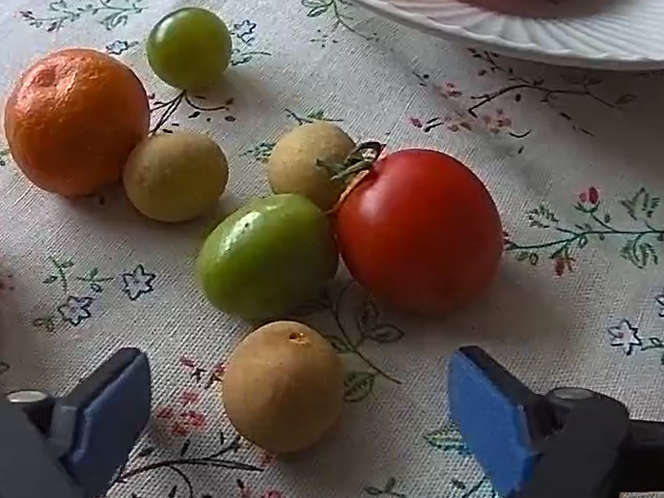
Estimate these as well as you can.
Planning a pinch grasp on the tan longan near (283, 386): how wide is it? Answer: The tan longan near (283, 386): about 0.026 m.
